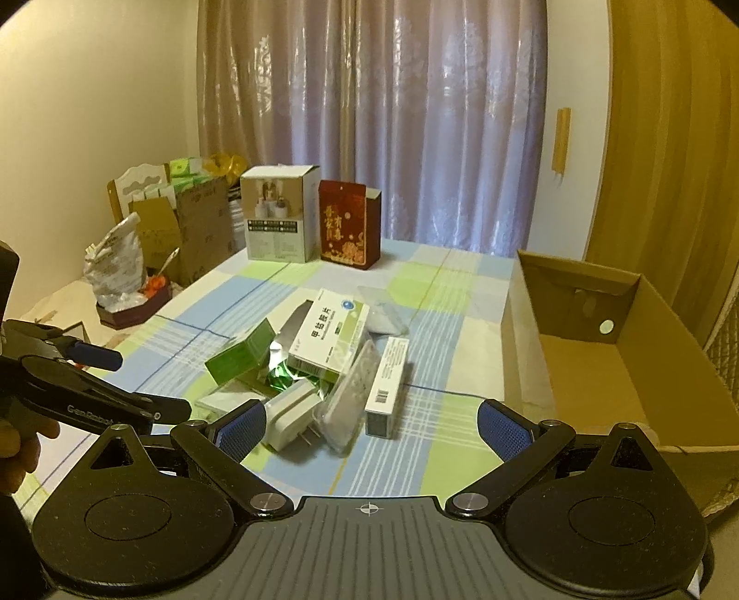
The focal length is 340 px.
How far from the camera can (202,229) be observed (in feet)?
4.112

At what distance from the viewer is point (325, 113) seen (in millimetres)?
1384

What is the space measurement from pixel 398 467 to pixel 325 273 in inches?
16.97

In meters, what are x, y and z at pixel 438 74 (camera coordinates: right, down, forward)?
(0.303, -1.084, 1.222)

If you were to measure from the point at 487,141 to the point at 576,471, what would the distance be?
1553mm

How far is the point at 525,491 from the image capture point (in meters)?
0.062

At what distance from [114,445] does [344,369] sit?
0.318 metres

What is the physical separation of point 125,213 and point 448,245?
148.9 cm

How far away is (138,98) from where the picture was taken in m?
1.239

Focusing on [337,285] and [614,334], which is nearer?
[614,334]

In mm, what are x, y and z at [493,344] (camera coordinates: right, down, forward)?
(178, 34, 476)

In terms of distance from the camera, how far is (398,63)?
121.4cm

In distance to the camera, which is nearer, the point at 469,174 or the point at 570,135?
the point at 570,135

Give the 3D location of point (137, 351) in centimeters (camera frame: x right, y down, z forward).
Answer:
(-35.0, 4.7, 43.9)

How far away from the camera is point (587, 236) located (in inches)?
26.24

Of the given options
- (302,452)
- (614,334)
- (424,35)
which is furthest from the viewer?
(424,35)

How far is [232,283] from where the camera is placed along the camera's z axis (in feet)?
2.025

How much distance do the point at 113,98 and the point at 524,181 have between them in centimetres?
204.0

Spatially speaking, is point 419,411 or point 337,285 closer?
point 419,411

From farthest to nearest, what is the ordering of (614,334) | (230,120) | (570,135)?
(230,120), (570,135), (614,334)

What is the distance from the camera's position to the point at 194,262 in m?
1.238

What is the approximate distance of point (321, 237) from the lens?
67.5 centimetres

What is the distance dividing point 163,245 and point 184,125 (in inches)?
41.10
